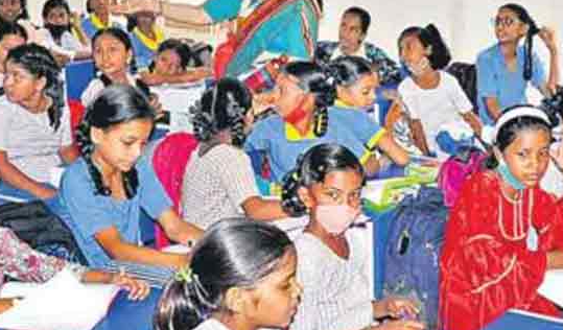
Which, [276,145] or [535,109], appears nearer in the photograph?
[535,109]

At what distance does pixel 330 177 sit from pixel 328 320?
0.37 m

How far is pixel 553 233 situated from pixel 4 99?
2.50 meters

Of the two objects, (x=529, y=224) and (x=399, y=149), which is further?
(x=399, y=149)

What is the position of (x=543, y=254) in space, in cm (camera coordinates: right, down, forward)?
(75, 26, 379)

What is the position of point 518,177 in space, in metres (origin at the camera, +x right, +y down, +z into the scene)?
(0.68, 0.04, 3.80)

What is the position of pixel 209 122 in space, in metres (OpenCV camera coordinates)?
(-0.25, -0.15, 4.42)

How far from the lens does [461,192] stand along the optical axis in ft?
12.8

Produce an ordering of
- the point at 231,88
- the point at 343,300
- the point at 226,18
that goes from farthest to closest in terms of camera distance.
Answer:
the point at 226,18, the point at 231,88, the point at 343,300

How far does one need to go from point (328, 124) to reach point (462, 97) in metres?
2.13

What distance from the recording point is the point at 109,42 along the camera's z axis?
649 cm

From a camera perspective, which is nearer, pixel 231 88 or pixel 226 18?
pixel 231 88

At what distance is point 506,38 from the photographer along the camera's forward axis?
7527 mm

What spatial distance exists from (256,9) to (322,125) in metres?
0.55

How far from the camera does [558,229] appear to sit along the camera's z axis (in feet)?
13.0

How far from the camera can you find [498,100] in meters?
7.50

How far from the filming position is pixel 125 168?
385 centimetres

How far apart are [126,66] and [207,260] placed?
171 inches

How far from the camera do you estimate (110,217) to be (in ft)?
12.5

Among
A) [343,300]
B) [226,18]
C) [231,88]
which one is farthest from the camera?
[226,18]

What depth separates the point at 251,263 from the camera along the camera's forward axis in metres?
2.46

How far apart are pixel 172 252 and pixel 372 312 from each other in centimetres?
68

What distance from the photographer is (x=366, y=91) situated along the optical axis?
529cm
